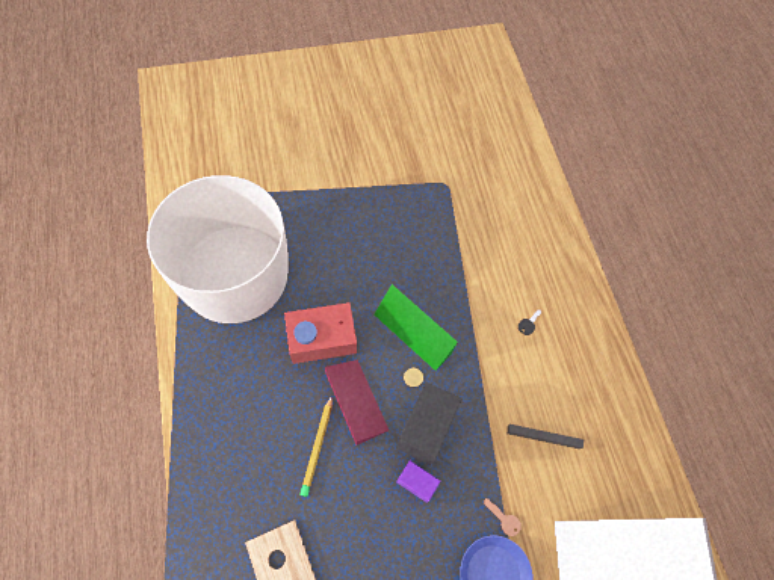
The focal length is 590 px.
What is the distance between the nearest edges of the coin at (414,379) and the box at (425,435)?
1.1 cm
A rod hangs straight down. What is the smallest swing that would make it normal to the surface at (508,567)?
1 degree
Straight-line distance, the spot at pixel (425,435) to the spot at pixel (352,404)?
10.8 cm
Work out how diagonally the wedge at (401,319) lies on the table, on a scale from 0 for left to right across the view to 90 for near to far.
43 degrees
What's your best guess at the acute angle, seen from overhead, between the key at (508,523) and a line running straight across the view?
54 degrees
